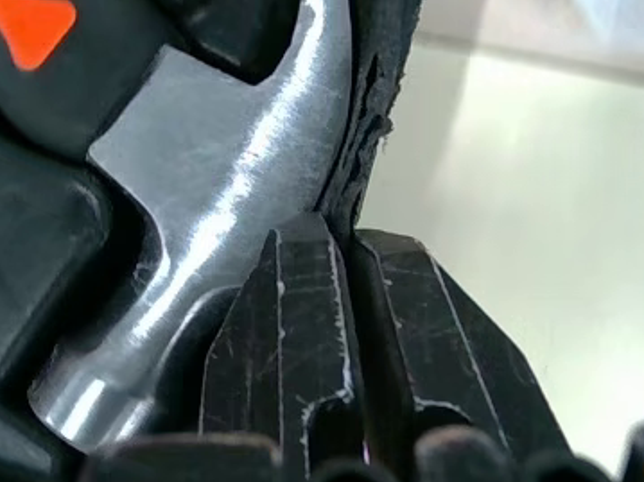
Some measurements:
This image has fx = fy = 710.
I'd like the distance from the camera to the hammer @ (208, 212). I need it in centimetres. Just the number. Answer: 11.1
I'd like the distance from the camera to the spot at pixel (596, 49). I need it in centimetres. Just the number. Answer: 12.9
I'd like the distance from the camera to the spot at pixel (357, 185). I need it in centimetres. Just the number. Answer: 12.0
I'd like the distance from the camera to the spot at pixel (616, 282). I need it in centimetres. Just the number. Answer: 12.5
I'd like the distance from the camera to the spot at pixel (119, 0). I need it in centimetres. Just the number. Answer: 11.0
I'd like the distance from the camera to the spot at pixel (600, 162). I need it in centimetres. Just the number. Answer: 12.8
